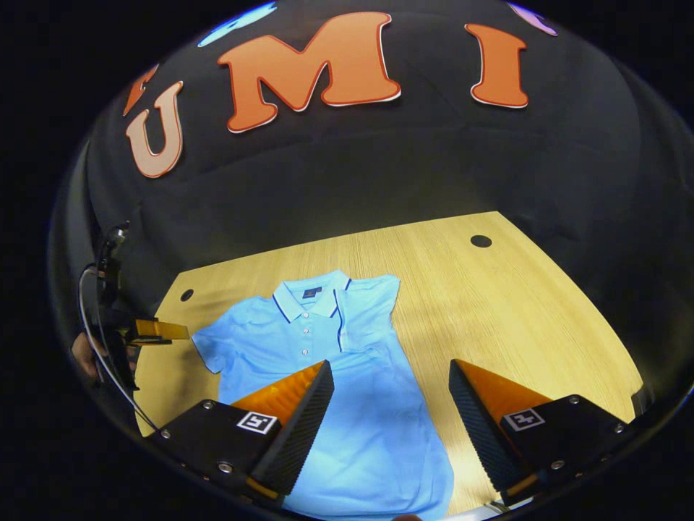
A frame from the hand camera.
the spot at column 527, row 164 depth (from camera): 39.7 cm
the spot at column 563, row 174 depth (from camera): 36.0 cm
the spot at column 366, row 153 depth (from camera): 42.9 cm
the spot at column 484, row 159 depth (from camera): 41.3 cm
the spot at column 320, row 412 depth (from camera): 10.4 cm
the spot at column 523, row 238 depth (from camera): 45.6 cm
